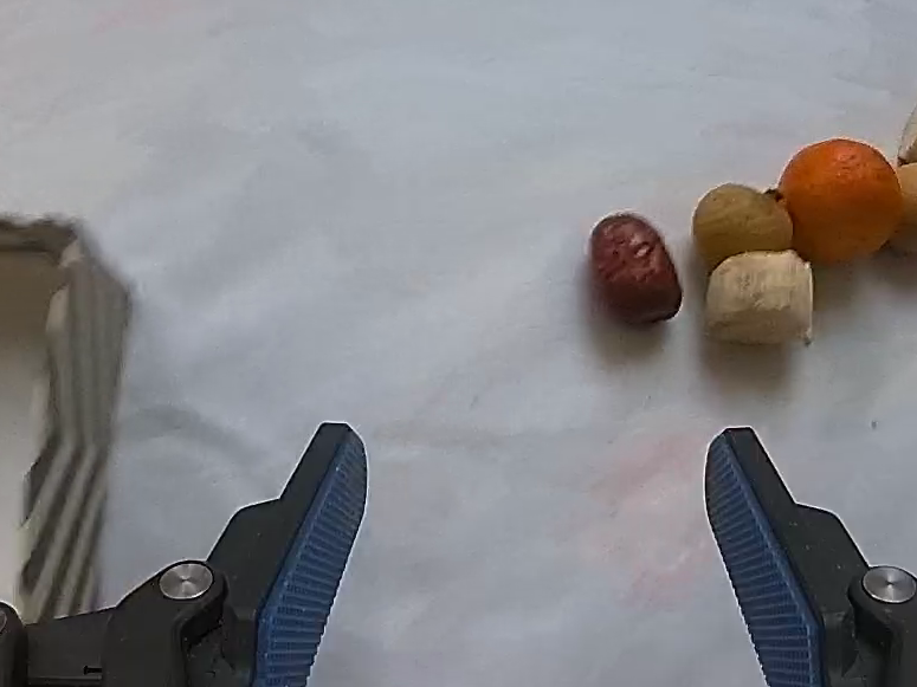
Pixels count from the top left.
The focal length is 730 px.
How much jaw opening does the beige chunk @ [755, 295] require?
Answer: The estimated width of the beige chunk @ [755, 295] is 1.0 in.
